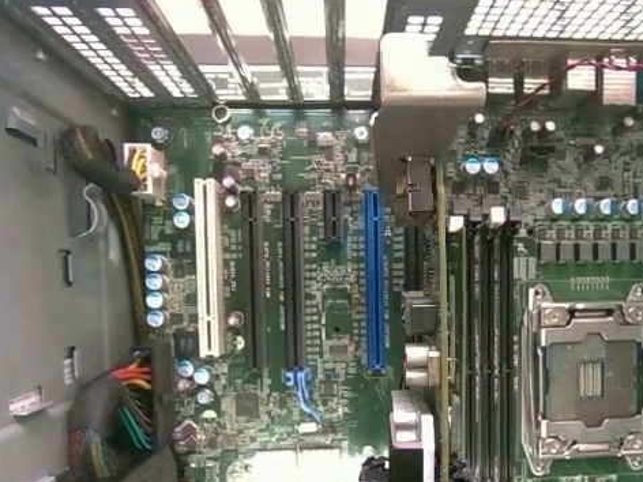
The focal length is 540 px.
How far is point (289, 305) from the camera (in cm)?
27.4
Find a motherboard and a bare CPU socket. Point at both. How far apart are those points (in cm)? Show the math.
Motherboard: at (309, 164), depth ≈ 27.2 cm
Bare CPU socket: at (591, 381), depth ≈ 28.9 cm
Offset in the image plane ≈ 18.7 cm
Depth offset = 28.9 − 27.2 = 1.7 cm
Straight-line distance = √(offset in the image plane² + depth offset²) = √(18.7² + 1.7²) = 18.8 cm
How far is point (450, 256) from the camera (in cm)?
27.3
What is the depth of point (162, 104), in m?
0.260
